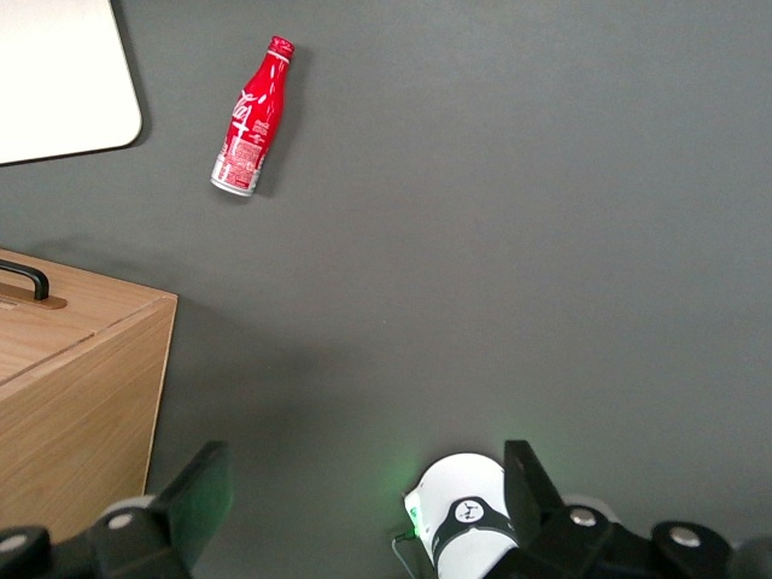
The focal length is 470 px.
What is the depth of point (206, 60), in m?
0.57
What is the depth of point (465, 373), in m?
0.67
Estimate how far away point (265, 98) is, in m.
0.53
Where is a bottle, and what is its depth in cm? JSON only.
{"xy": [252, 117], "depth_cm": 52.8}
